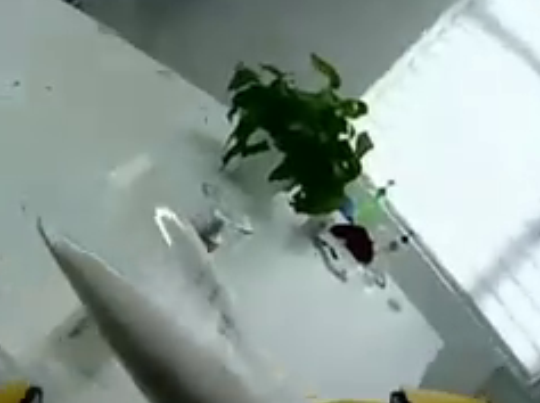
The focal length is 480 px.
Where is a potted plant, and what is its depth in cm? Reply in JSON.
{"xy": [306, 124], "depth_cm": 100.8}
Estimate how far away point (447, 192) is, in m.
2.317
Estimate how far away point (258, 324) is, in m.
0.627
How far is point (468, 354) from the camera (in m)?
2.044
